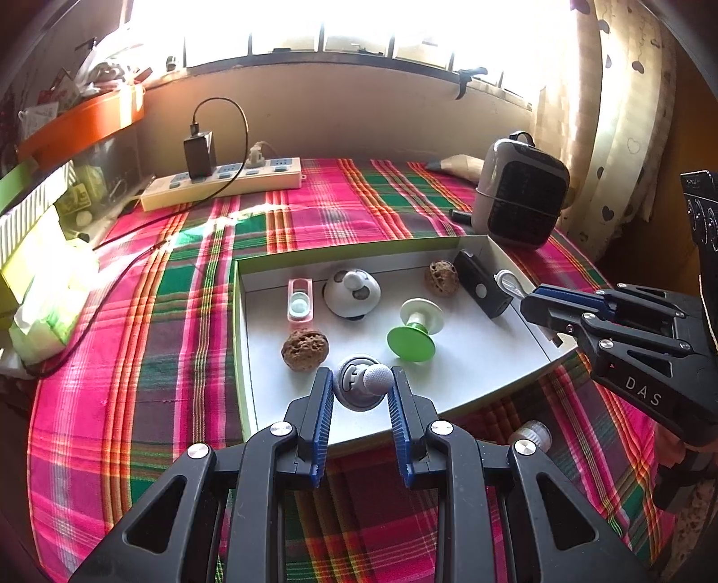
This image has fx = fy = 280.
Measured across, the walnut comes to 0.027 meters.
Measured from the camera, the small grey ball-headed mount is 0.107 meters away.
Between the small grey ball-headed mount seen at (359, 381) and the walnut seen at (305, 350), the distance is 0.062 meters.
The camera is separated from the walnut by 0.161 meters.
